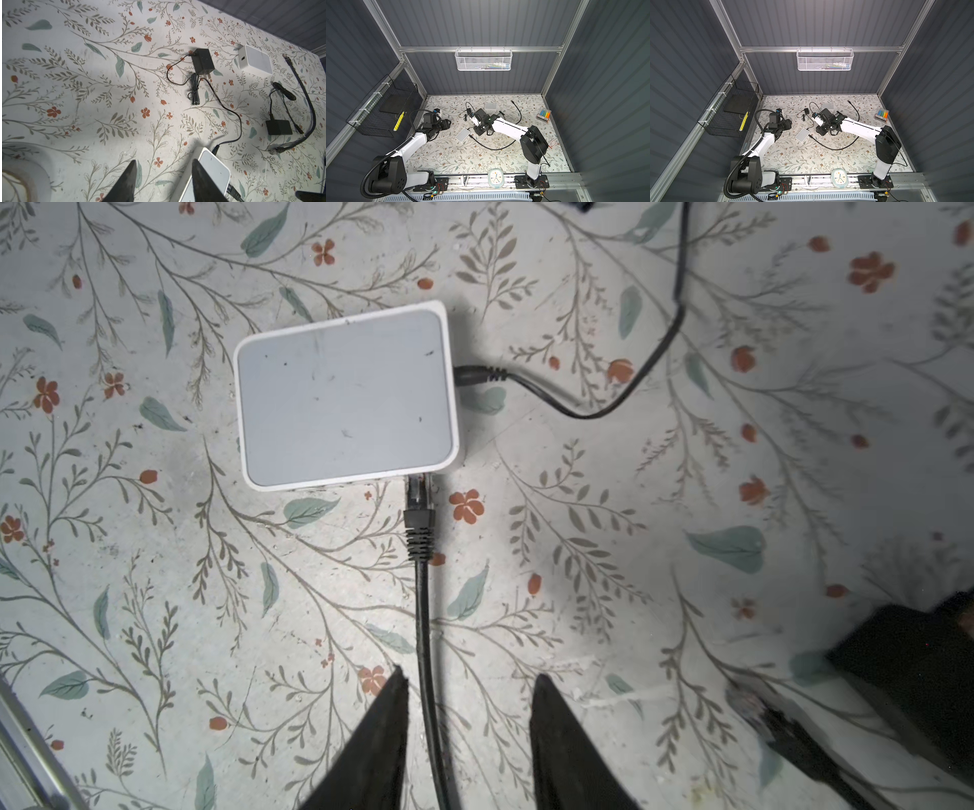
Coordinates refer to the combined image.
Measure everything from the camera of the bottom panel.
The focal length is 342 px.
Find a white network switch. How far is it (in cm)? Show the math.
Pixel: (345, 396)
Edges: (236, 411), (454, 383)
Span in pixels = √((454 − 236)² + (411 − 383)²) = 220 px
Real span ≈ 10.5 cm
Depth = focal length × real span ÷ span in pixels = 342 × 10.5 ÷ 220 = 16.3 cm
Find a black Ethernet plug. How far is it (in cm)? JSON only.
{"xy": [419, 496], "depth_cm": 16.6}
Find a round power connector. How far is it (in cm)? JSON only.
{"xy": [475, 375], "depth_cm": 15.6}
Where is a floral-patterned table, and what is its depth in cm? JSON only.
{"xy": [158, 623], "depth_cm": 19.0}
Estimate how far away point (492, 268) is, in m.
0.17
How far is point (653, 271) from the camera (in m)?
0.16
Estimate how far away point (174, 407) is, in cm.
19.1
